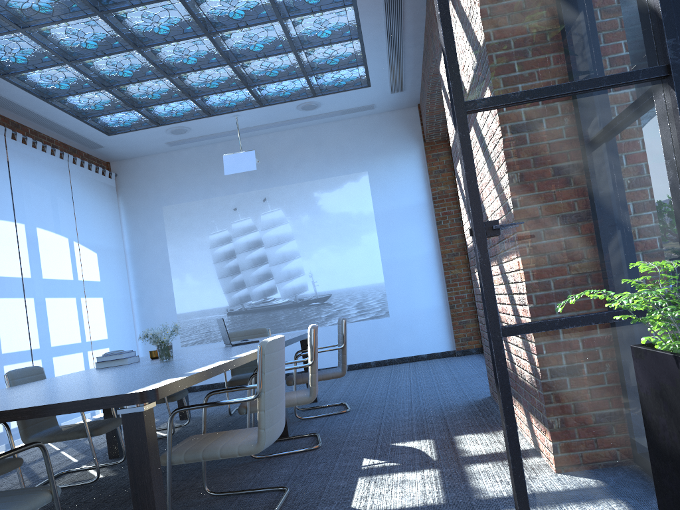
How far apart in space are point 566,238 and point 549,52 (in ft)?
2.23

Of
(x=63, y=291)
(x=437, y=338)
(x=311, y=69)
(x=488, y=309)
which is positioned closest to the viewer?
(x=488, y=309)

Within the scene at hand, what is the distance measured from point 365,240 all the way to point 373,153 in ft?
4.63

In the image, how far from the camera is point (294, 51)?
266 inches

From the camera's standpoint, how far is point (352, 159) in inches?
372

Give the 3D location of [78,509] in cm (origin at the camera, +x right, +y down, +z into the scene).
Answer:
(-167, 148, 377)

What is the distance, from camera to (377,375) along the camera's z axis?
825 centimetres

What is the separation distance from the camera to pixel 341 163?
948cm

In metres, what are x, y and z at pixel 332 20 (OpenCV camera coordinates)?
(-0.08, -2.71, 6.18)

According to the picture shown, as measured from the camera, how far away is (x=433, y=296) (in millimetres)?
9247

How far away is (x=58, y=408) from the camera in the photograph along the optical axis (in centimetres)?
245

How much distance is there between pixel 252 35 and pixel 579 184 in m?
5.03

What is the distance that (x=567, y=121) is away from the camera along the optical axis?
213cm

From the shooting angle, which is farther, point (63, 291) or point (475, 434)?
point (63, 291)

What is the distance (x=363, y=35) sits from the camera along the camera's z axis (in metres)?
6.60

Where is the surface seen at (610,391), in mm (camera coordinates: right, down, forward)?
(960, 401, 2087)

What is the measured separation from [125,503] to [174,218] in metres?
6.64

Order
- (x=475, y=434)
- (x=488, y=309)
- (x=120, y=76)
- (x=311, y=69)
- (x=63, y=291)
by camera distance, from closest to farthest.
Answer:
1. (x=488, y=309)
2. (x=475, y=434)
3. (x=120, y=76)
4. (x=311, y=69)
5. (x=63, y=291)

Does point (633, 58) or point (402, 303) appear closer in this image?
point (633, 58)

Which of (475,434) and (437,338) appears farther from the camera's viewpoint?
(437,338)

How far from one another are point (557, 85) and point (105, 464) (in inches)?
177

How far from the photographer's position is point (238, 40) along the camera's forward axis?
6.31m

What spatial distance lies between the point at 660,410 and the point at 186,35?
611cm
